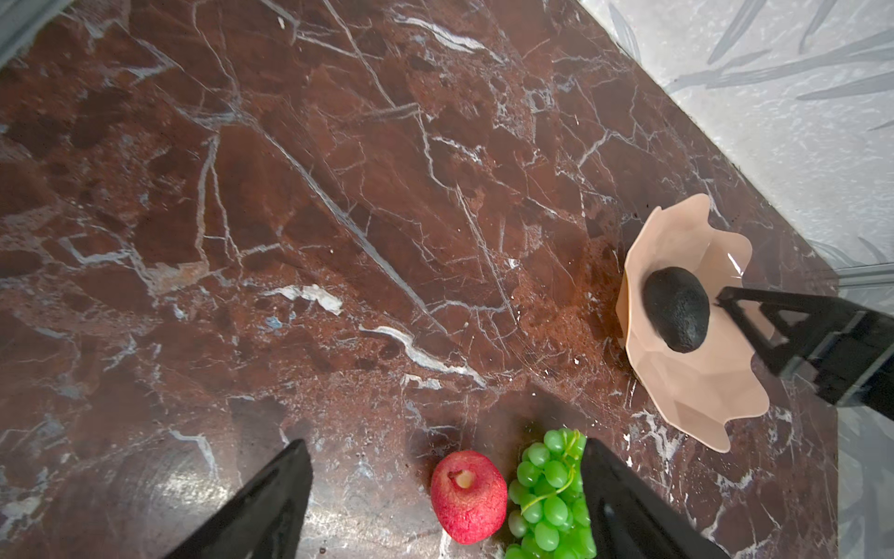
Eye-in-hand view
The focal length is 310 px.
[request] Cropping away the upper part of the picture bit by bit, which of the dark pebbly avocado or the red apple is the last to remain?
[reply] the red apple
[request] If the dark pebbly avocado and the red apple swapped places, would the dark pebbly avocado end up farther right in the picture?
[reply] no
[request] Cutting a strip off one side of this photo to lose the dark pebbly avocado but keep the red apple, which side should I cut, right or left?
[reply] right
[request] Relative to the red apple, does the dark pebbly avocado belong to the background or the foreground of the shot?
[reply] the background
